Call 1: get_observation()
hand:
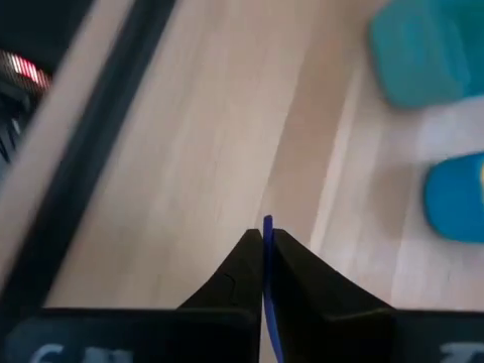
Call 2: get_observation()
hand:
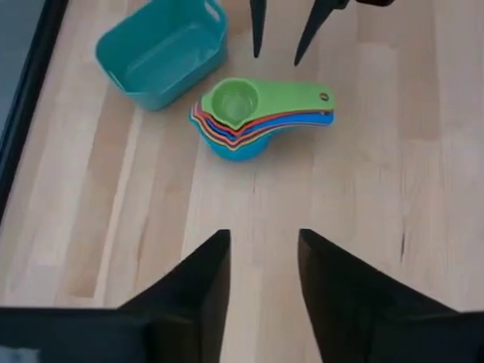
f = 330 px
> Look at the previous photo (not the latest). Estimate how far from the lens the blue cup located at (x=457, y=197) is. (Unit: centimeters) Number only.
26.8
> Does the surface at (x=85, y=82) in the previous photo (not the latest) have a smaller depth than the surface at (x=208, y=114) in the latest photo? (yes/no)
yes
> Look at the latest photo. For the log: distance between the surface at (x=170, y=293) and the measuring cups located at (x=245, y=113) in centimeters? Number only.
30.0
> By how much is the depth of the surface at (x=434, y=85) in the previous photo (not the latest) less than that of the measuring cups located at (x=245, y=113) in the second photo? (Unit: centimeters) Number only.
9.9
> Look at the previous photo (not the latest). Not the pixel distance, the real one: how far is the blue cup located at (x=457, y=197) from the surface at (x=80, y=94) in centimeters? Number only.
28.3
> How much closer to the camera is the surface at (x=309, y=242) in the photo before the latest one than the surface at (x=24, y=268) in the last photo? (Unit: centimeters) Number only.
15.0
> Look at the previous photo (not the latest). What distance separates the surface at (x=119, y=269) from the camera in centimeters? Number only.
16.7
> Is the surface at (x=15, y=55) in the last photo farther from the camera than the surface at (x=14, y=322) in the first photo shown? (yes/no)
yes
